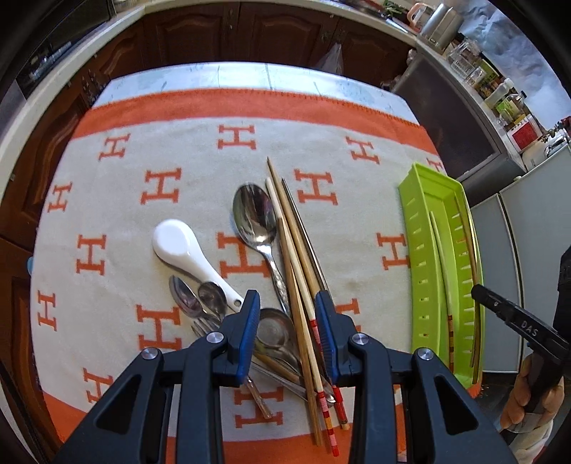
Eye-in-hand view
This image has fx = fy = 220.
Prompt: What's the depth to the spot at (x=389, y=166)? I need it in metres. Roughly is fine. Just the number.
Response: 0.28

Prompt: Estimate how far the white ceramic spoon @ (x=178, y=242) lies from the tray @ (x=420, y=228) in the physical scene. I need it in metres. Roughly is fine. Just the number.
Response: 0.26

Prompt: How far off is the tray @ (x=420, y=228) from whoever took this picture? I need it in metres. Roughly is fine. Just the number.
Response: 0.22

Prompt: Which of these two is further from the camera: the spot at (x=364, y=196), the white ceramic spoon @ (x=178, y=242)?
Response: spot at (x=364, y=196)

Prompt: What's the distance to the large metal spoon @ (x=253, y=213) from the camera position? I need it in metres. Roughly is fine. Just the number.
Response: 0.20

